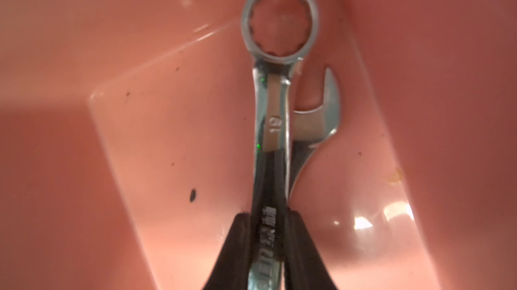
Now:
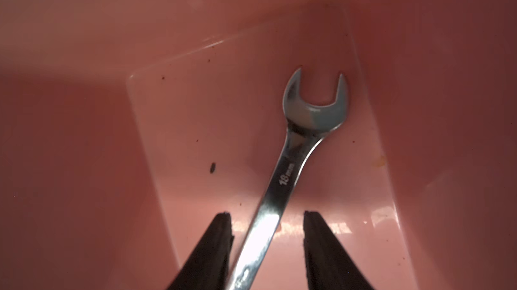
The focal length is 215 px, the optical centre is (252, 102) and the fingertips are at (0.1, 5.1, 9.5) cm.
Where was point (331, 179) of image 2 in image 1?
[330, 200]
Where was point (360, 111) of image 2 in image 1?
[364, 114]
